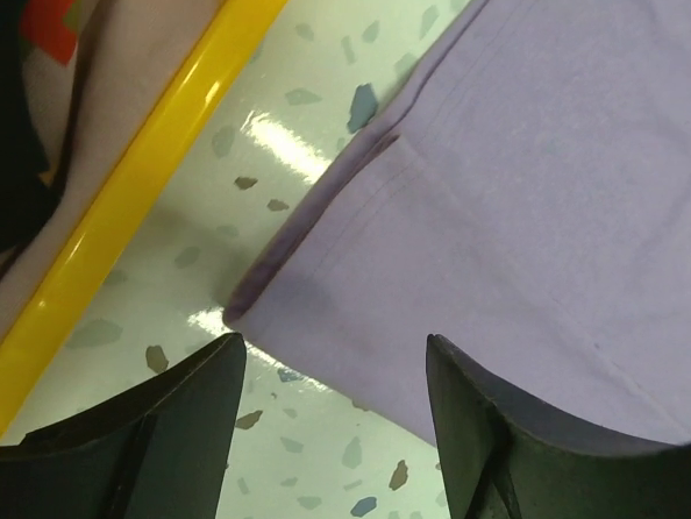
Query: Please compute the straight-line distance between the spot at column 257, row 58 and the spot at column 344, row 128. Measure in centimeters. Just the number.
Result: 4
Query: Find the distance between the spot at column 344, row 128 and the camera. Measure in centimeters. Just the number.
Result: 20
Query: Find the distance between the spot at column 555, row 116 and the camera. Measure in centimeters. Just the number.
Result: 23
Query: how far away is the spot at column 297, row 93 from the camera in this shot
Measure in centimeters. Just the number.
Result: 19
